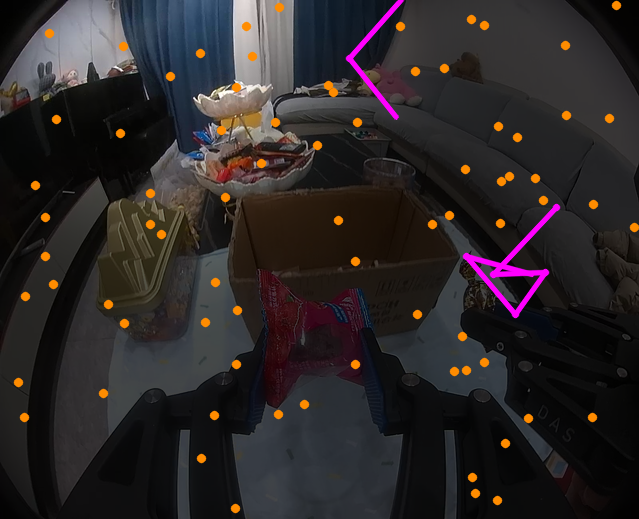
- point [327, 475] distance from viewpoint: 8.1 inches.
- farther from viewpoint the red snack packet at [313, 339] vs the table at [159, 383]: The table.
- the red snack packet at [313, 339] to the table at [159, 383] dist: 12.2 inches.
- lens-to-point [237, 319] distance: 13.7 inches.
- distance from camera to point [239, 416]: 2.5 inches.
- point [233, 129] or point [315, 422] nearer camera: Point [315, 422].
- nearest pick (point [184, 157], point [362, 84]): Point [184, 157].
